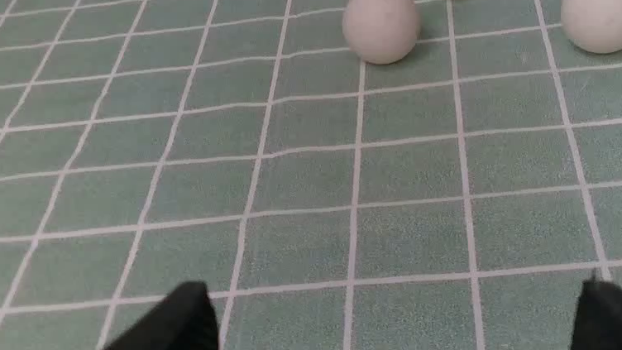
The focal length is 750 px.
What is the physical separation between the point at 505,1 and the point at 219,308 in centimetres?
23.2

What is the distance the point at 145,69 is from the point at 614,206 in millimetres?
262

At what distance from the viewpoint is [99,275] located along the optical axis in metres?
0.321

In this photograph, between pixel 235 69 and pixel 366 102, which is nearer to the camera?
pixel 366 102

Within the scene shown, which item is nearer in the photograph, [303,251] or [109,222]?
[303,251]

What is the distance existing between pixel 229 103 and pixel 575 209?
183 mm

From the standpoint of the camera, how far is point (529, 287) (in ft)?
0.889

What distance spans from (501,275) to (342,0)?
0.719 ft

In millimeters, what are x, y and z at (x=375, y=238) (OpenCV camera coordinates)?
(26, 26, 303)

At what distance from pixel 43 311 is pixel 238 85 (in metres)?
0.148

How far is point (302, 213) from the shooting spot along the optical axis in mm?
322

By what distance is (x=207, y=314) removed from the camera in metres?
0.110

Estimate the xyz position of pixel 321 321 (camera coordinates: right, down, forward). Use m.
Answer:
(0.004, 0.054, 0.281)

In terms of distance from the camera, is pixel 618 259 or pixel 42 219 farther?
pixel 42 219

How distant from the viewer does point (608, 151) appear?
0.309 metres

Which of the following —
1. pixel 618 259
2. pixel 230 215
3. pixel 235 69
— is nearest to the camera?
pixel 618 259

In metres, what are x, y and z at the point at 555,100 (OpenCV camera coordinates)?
(0.114, -0.035, 0.339)

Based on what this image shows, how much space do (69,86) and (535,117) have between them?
255 millimetres

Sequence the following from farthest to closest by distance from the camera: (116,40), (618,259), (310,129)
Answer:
(116,40) > (310,129) > (618,259)

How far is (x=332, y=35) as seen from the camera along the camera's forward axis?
1.356 feet

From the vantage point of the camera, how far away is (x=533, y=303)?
0.874 ft

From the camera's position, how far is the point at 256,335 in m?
0.283

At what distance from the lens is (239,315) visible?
291 mm
